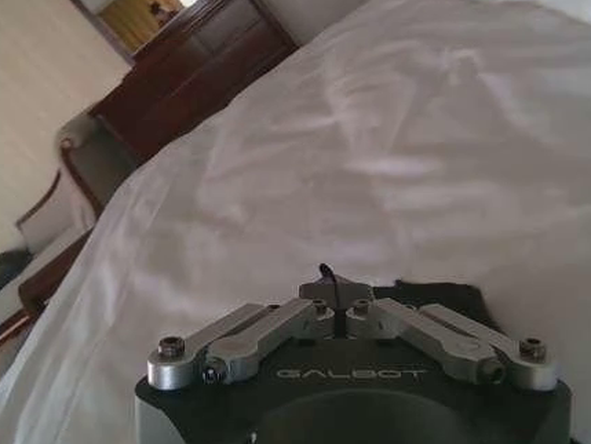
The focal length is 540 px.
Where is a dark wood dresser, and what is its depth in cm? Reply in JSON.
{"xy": [222, 43], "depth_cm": 296.5}
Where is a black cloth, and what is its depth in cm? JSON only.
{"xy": [7, 264], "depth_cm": 353.9}
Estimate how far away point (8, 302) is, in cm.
321.9
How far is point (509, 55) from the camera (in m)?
0.556
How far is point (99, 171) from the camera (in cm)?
307.5
